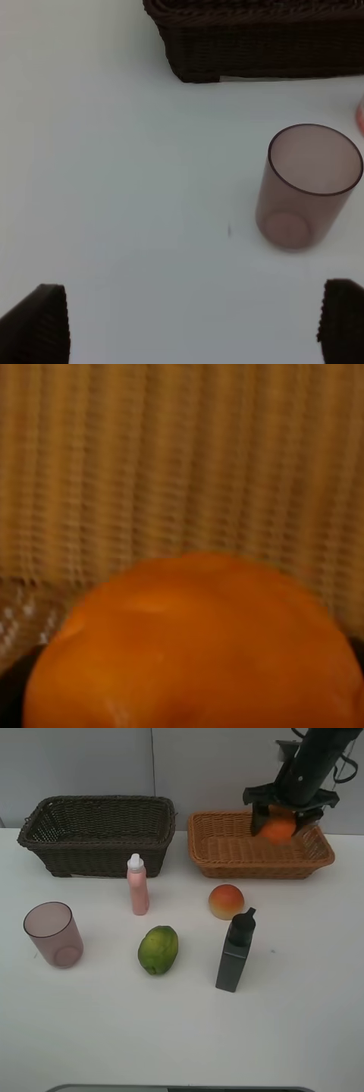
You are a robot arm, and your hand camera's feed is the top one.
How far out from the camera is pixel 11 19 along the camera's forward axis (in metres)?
0.593

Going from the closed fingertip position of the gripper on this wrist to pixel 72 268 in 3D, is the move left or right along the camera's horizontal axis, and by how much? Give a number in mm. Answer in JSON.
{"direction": "left", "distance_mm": 96}

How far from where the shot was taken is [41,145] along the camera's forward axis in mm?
472

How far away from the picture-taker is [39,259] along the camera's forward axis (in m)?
0.396

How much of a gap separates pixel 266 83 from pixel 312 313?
271 mm

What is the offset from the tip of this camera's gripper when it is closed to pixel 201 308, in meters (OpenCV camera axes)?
(0.012, 0.071, 0.248)

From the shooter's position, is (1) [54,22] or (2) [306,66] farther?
(1) [54,22]

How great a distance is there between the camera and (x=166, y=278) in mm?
387

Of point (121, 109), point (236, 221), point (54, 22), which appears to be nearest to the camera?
point (236, 221)

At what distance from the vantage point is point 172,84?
52.8cm

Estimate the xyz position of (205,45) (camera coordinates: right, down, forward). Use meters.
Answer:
(0.024, -0.141, 0.476)

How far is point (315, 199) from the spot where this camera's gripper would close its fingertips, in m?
0.220

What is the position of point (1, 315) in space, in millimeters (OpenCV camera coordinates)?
(-143, 106, 367)

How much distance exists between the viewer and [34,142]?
0.474 meters

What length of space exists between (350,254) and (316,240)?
39 millimetres

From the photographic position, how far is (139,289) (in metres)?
0.381

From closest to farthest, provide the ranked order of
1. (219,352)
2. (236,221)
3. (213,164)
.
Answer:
(219,352)
(236,221)
(213,164)

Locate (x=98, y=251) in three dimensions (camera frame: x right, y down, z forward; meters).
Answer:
(-0.073, 0.061, 0.401)

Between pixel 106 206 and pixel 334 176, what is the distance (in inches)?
7.98

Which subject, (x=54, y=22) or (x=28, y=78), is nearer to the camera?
(x=28, y=78)

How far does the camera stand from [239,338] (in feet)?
1.174

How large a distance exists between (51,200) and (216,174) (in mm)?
160

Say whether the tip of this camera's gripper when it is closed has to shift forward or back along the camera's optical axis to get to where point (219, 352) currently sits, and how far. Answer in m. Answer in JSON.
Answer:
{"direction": "forward", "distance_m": 0.228}

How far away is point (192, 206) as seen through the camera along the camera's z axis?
430 mm

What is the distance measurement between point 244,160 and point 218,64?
11.5 centimetres

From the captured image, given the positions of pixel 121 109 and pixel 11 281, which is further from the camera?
pixel 121 109

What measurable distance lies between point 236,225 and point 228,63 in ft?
0.621
